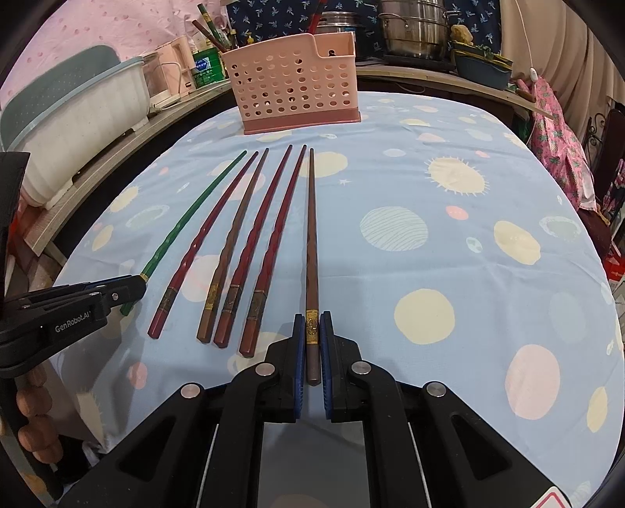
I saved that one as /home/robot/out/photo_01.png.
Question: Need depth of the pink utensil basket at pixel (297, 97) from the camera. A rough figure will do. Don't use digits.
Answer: twenty-eight centimetres

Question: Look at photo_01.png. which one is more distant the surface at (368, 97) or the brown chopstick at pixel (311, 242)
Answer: the surface at (368, 97)

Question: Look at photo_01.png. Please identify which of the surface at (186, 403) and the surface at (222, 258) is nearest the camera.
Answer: the surface at (186, 403)

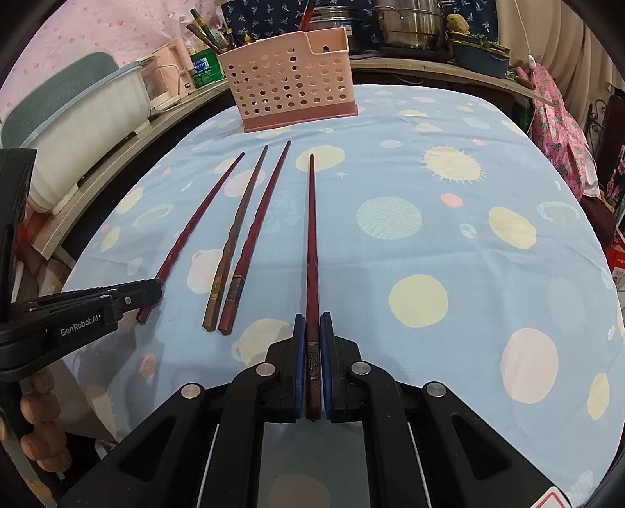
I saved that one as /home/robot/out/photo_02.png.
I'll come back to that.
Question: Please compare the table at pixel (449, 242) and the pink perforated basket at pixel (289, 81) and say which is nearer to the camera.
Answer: the table

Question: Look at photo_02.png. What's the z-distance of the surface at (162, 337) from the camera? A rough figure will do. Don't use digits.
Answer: fourteen centimetres

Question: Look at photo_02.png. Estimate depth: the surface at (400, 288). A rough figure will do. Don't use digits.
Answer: fourteen centimetres

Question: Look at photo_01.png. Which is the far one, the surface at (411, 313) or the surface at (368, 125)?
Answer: the surface at (368, 125)

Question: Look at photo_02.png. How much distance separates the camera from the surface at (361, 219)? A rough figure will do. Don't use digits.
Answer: eighteen centimetres

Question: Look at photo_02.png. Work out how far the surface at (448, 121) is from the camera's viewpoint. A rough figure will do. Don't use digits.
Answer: twenty-six centimetres

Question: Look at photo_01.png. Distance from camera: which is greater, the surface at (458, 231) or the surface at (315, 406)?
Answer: the surface at (458, 231)

